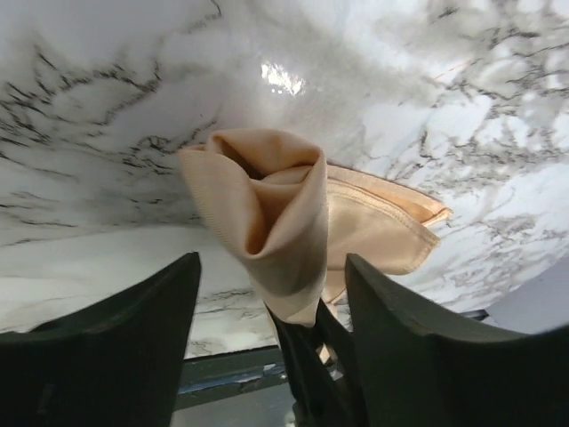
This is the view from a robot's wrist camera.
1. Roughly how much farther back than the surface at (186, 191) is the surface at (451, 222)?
The surface at (451, 222) sits 132mm further back.
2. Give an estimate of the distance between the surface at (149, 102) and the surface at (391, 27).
They're about 86mm apart.
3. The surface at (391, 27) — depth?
About 120mm.
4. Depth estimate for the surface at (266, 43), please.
Its depth is about 108mm.
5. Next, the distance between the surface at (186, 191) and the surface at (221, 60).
About 57mm apart.
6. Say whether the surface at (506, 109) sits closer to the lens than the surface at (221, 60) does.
no
